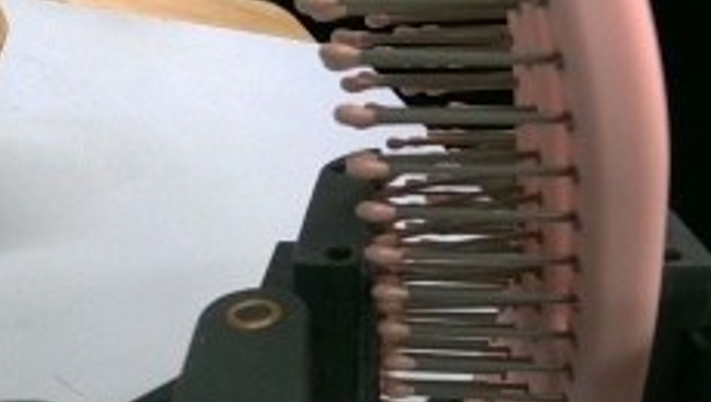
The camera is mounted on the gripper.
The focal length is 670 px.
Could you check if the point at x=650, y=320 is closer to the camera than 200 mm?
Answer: Yep
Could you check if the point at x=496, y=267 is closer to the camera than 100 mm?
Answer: Yep
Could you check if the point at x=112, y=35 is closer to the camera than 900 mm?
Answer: Yep
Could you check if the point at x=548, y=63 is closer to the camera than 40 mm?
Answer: Nope
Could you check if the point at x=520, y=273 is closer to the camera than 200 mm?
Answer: Yep
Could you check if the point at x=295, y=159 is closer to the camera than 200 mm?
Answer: Nope
